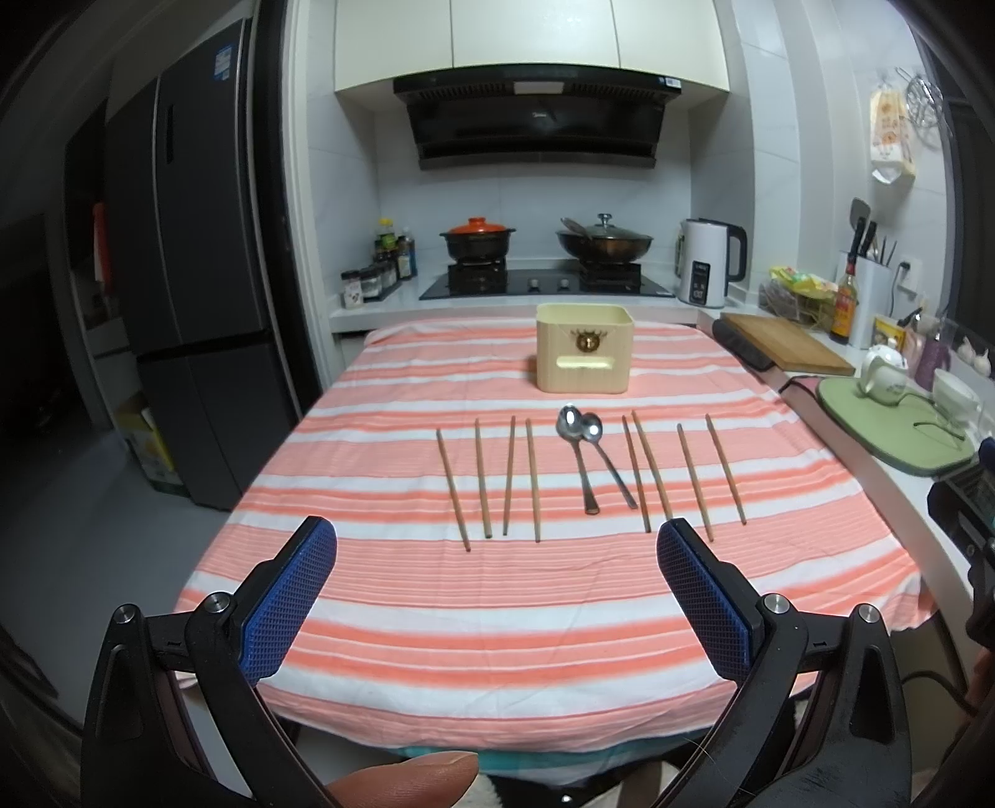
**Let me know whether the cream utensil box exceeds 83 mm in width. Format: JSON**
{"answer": true}

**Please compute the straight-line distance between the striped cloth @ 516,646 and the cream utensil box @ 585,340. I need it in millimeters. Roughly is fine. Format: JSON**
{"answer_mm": 465}

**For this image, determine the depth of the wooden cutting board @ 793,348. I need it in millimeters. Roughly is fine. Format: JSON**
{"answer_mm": 602}

